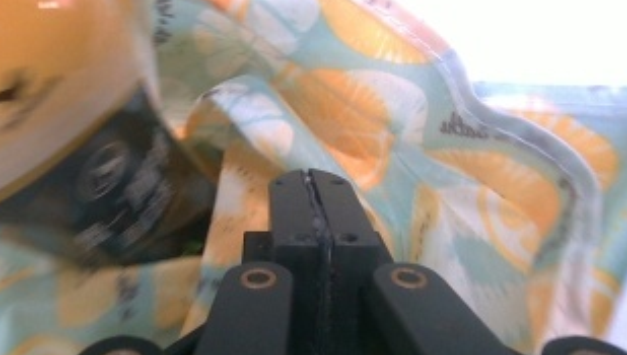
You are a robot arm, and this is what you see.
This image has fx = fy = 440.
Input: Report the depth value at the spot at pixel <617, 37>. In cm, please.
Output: Approximately 20.8cm
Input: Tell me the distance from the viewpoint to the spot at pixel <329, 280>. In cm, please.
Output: Approximately 7.8cm
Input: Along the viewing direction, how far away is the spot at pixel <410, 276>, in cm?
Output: Approximately 7.3cm
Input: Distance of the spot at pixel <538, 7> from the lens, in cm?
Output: Approximately 21.8cm
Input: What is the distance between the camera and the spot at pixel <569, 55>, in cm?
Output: Approximately 20.6cm
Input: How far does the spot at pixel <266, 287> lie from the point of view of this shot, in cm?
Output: Approximately 6.7cm
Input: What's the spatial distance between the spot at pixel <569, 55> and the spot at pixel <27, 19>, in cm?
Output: Approximately 21.3cm
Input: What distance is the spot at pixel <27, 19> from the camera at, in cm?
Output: Approximately 6.1cm
